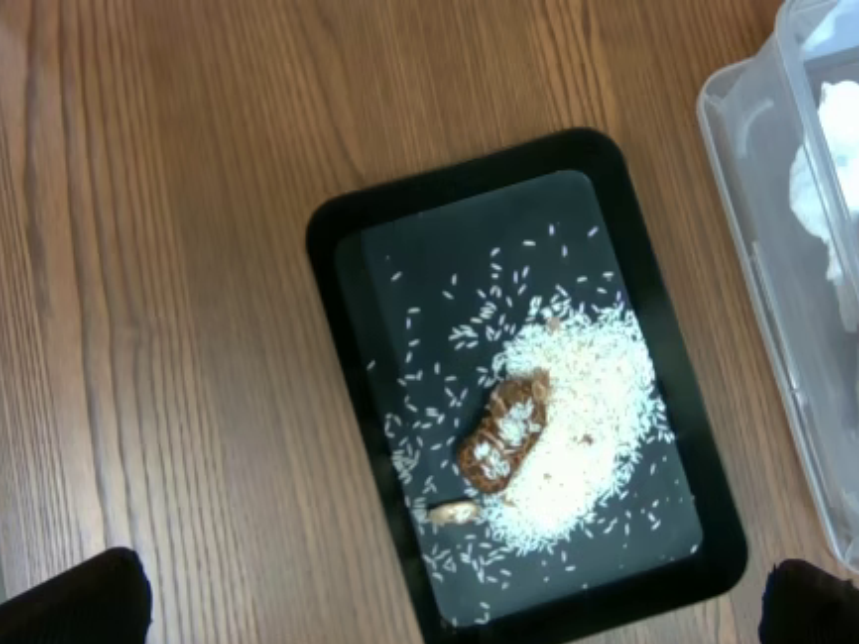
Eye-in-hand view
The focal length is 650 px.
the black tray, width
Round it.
It measures about 20 centimeters.
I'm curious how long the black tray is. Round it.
Around 29 centimeters, longest side.
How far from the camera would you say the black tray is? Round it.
I'd say 40 centimeters.
